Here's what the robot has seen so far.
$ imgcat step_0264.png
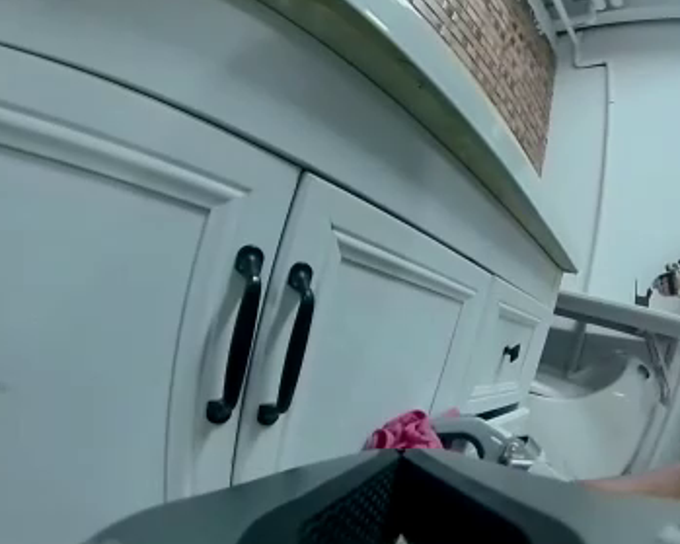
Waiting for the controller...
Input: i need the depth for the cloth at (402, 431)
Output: It's roughly 27.6 cm from the lens.
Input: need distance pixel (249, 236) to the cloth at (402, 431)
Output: Somewhere around 24.0 cm.
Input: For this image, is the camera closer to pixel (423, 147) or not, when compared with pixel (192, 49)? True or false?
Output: false
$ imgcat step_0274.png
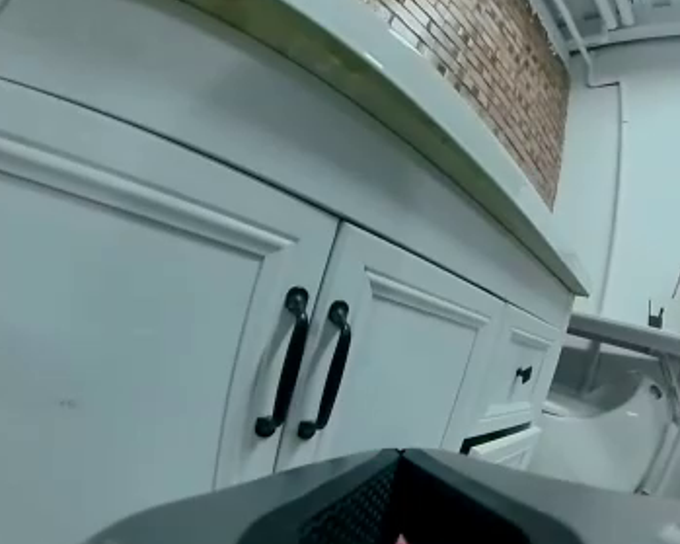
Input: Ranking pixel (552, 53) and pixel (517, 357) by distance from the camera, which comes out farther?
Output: Farther: pixel (552, 53)
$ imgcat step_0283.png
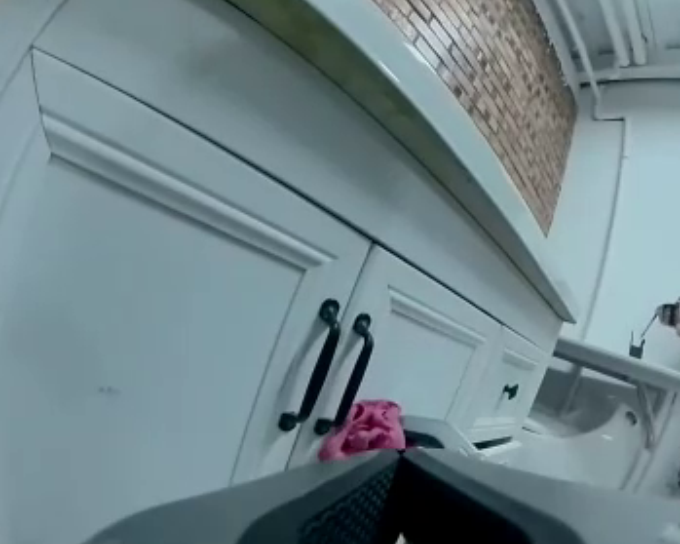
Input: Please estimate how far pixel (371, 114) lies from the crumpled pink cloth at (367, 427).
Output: Just about 28.6 cm.
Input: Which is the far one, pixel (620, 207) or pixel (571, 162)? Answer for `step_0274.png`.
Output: The more distant is pixel (571, 162).
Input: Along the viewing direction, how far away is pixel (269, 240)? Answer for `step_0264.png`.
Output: The camera is 20.0 cm from pixel (269, 240).
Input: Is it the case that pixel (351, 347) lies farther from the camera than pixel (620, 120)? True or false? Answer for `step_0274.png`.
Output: false
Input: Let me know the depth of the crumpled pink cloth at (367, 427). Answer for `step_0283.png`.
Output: It's 26.0 cm away.
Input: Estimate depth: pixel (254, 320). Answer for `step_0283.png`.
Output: That's 22.2 cm.
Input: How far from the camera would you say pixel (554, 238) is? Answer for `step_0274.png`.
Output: Depth: 37.5 cm.
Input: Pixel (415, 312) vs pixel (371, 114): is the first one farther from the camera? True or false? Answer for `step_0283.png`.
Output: true
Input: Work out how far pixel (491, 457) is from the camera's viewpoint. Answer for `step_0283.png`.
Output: It's 46.2 cm away.
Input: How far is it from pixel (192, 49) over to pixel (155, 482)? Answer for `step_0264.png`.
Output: About 28.0 cm apart.
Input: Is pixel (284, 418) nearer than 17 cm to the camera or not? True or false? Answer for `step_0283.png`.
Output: false
